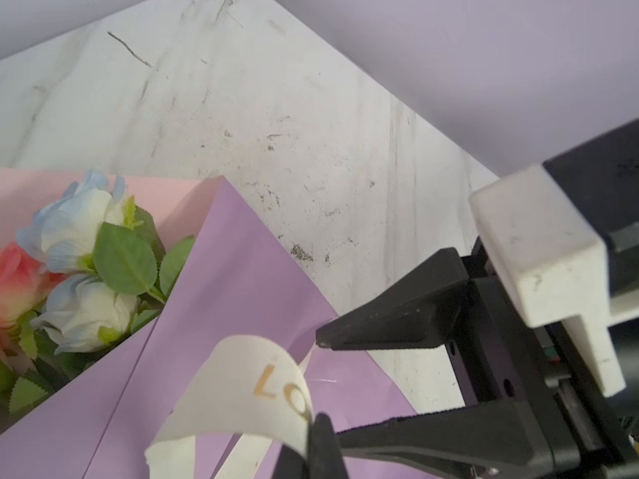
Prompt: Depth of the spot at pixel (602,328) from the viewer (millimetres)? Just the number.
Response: 103

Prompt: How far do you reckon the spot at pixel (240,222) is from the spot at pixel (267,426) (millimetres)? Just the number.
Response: 279

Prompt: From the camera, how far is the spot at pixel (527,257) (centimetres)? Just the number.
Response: 8.8

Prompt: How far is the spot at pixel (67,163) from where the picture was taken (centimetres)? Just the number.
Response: 34.9

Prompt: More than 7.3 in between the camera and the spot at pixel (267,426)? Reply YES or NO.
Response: NO

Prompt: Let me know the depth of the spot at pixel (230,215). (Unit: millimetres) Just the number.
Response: 344

